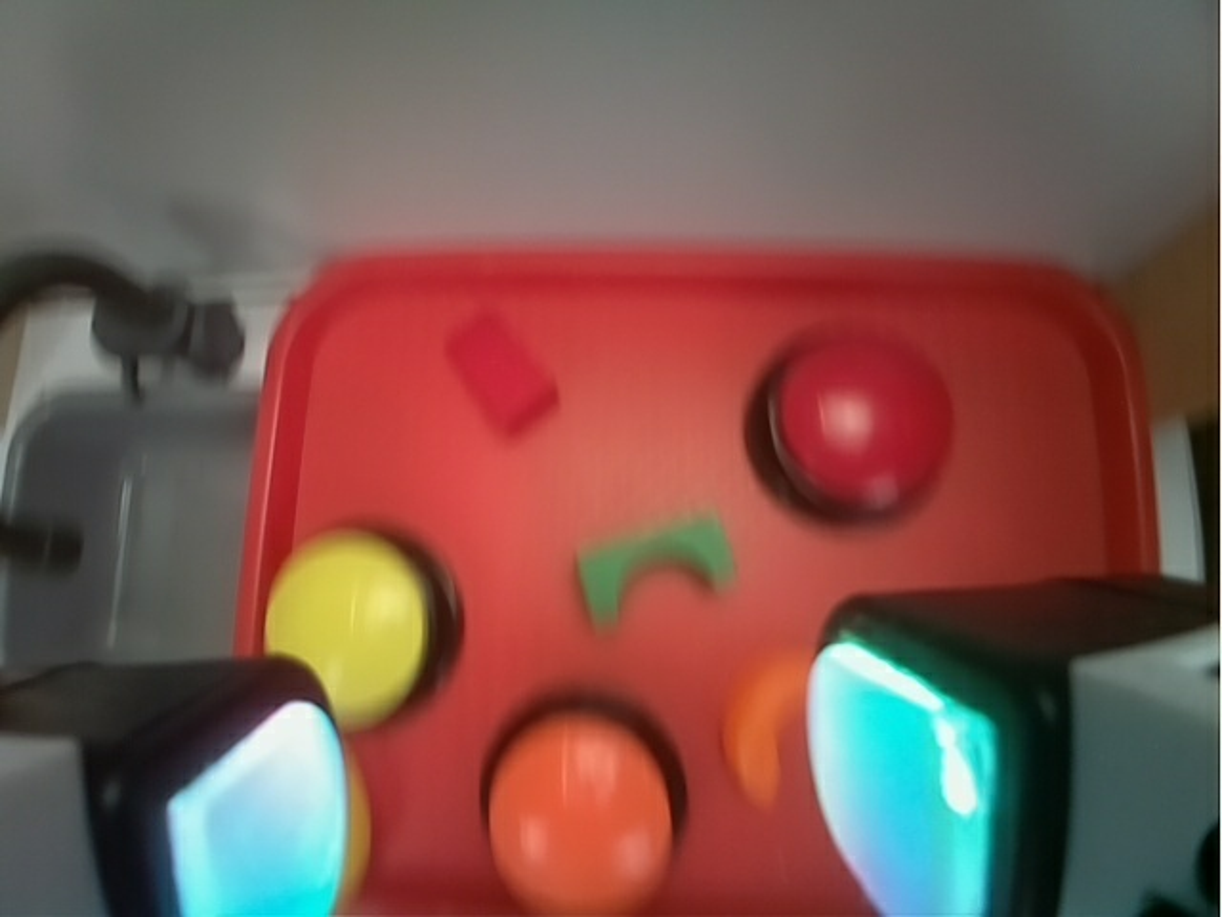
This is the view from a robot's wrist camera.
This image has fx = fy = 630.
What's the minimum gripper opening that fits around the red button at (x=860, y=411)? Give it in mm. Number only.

75

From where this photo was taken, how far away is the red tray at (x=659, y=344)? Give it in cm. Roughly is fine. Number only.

32

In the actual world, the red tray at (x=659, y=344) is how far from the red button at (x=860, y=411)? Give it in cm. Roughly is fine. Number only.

10

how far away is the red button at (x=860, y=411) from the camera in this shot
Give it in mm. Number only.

262

